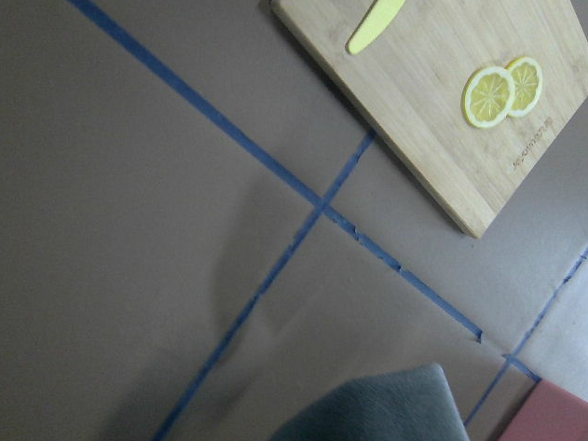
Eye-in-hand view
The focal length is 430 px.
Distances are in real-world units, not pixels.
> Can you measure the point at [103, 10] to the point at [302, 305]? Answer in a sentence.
As the crow flies, the point at [103, 10] to the point at [302, 305] is 303mm.
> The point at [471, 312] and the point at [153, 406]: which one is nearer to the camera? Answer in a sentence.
Of the point at [153, 406] and the point at [471, 312], the one nearer the lens is the point at [153, 406].
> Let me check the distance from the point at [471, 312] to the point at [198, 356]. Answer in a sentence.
A string stretched from the point at [471, 312] to the point at [198, 356] would measure 343mm.
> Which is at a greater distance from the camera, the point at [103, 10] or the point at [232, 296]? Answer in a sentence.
Measured from the camera, the farther of the point at [103, 10] and the point at [232, 296] is the point at [232, 296].
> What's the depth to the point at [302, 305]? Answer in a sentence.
In this image, the depth of the point at [302, 305] is roughly 437mm.
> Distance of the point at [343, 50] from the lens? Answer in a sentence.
The distance between the lens and the point at [343, 50] is 360mm.
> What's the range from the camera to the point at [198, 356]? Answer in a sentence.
From the lens, the point at [198, 356] is about 405mm away.
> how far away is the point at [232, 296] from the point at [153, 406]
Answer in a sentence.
distance from the point at [153, 406] to the point at [232, 296] is roughly 126mm
